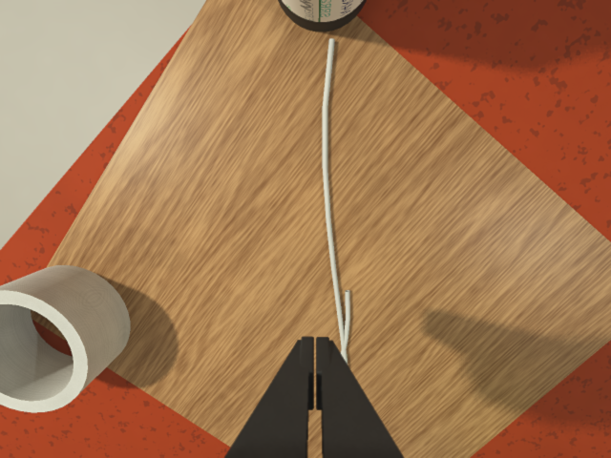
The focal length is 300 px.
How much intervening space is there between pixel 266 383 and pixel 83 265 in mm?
180

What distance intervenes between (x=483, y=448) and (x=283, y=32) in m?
0.378

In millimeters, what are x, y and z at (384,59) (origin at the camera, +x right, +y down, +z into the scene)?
(53, -113, 198)

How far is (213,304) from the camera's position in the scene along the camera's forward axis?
0.244 metres

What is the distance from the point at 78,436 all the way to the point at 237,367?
17.5cm

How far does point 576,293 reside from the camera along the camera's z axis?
0.230m

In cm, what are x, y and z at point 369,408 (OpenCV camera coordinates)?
(2.2, 6.0, 10.0)

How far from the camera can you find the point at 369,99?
204 mm

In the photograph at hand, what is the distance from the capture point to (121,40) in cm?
89.9

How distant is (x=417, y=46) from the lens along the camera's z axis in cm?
19.6

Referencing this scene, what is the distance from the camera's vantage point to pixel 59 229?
23.5 centimetres

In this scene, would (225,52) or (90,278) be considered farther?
(90,278)

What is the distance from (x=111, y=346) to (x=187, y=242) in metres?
0.098

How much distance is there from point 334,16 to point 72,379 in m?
0.295

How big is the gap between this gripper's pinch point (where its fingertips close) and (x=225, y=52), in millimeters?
198

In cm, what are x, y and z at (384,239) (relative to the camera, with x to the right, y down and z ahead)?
(6.0, 0.8, 22.6)

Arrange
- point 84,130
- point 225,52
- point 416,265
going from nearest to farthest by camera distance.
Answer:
point 225,52 < point 416,265 < point 84,130

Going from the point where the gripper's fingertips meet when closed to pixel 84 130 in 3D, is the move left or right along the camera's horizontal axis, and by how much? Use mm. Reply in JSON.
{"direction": "left", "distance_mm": 722}

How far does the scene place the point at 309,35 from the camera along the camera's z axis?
196mm

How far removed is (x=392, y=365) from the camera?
9.84 inches

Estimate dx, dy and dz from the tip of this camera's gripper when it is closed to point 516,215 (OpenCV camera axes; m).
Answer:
(0.150, -0.071, 0.073)

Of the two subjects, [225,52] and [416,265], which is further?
[416,265]

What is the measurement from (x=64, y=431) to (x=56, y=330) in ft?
0.356

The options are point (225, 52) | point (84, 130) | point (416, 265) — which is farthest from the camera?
point (84, 130)

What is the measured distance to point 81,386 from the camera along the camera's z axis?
0.685 feet
